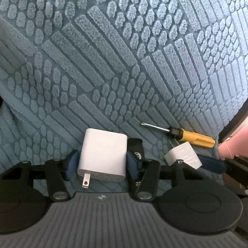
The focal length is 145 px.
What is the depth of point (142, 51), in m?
0.10
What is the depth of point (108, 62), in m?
0.10
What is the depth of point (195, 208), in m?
0.04
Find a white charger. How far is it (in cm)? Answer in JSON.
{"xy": [103, 158], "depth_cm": 13.4}
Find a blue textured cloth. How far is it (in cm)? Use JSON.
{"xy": [103, 67], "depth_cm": 10.6}
